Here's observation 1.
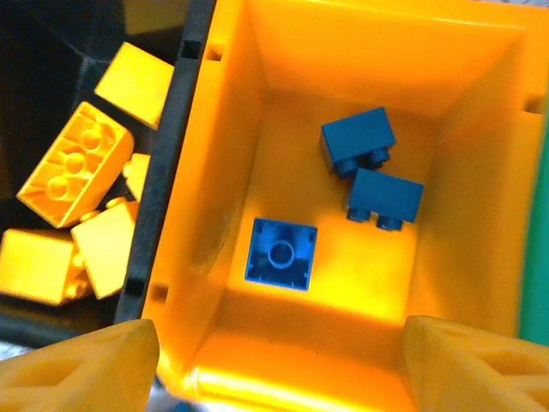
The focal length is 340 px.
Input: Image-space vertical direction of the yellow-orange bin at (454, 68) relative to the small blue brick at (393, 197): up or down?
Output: up
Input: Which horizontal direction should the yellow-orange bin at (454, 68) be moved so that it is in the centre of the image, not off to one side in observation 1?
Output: left
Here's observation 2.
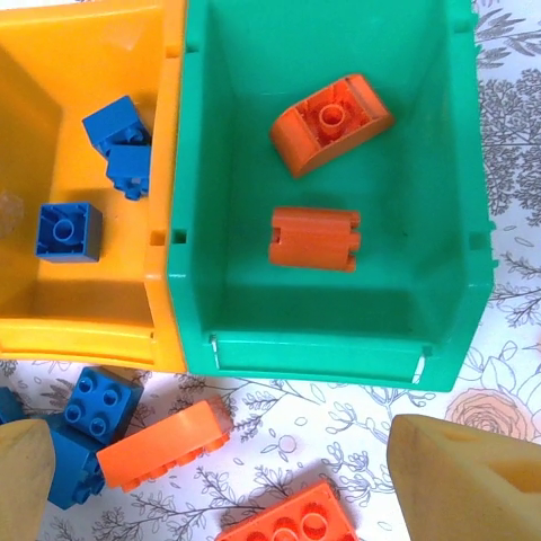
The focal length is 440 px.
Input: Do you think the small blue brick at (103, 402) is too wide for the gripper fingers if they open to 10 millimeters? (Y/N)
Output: Y
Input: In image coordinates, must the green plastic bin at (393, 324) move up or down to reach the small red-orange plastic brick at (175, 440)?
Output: down
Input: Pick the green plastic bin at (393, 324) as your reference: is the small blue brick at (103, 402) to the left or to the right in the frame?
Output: left
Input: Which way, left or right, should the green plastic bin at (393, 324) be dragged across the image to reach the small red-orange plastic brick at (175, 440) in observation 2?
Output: left
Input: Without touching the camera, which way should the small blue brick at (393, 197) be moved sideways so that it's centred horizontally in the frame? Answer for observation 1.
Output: left
